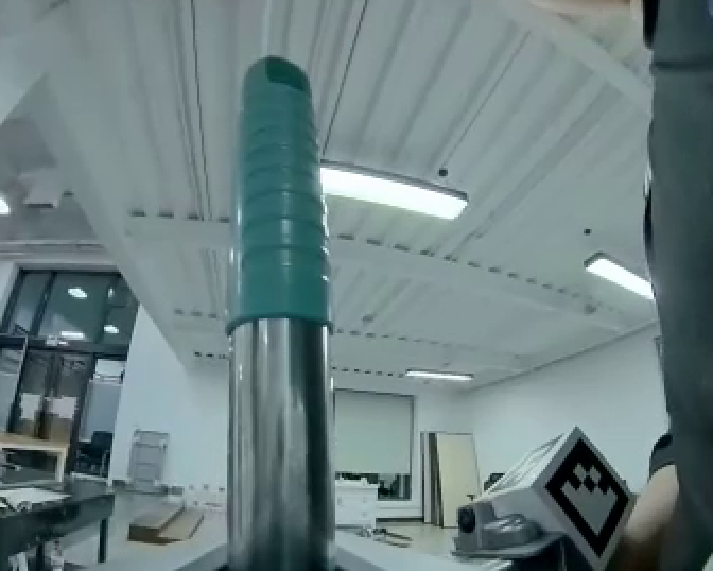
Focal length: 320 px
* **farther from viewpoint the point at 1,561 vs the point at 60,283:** point at 60,283
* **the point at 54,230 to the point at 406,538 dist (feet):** 28.3
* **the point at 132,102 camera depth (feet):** 4.8
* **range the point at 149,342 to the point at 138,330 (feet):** 1.2
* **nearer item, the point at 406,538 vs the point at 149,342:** point at 406,538
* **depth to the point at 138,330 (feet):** 17.3
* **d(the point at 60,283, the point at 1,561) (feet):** 24.1
